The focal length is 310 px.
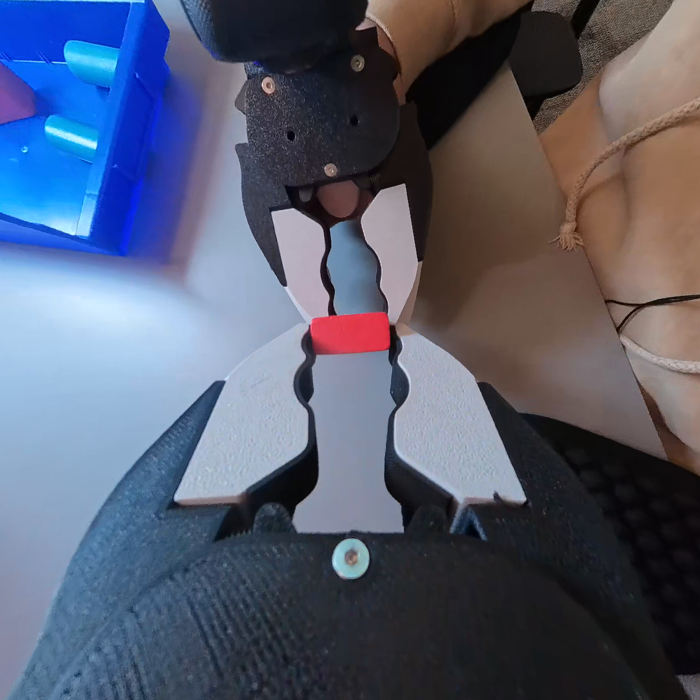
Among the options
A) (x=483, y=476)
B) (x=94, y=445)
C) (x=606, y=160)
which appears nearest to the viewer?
(x=483, y=476)

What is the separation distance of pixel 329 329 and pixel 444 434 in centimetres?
5.9

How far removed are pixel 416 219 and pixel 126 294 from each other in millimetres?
262

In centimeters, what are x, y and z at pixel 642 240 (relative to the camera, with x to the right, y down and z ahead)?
(18.5, -7.0, 19.1)

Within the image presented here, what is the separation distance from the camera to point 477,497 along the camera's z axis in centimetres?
6.3

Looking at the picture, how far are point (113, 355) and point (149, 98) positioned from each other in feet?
0.72

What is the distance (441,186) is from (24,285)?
1.274 feet

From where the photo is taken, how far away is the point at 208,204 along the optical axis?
0.28m

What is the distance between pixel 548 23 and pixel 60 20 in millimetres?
476

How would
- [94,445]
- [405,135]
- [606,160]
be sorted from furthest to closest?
[94,445] → [606,160] → [405,135]

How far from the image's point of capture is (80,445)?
26.9 cm

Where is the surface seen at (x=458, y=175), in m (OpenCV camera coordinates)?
(0.090, -0.144, 0.251)

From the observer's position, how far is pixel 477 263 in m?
0.24

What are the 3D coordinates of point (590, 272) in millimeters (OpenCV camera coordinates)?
(184, -60, 231)

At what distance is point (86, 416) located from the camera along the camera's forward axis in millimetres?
271

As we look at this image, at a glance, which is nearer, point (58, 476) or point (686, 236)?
point (686, 236)

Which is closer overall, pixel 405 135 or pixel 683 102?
pixel 405 135

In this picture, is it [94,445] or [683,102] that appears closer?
[683,102]

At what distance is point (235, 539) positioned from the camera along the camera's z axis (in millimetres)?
53

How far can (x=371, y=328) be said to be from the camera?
0.378ft

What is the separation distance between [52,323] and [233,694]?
36.1 centimetres

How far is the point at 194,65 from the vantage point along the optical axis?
291 mm

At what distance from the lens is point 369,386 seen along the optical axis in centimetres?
24.4
